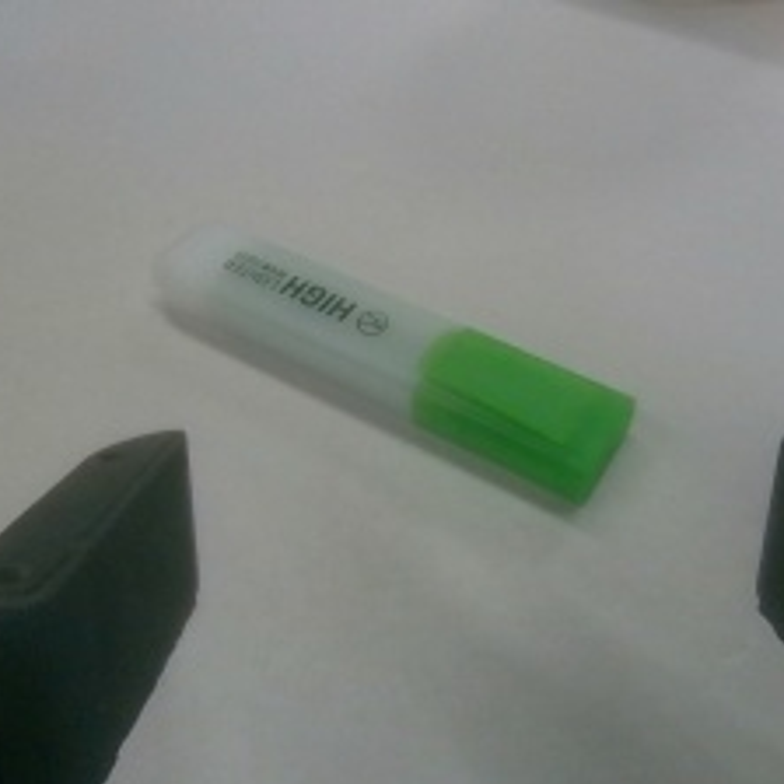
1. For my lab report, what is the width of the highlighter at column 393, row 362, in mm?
23 millimetres
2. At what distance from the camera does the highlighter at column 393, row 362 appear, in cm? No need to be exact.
17 centimetres
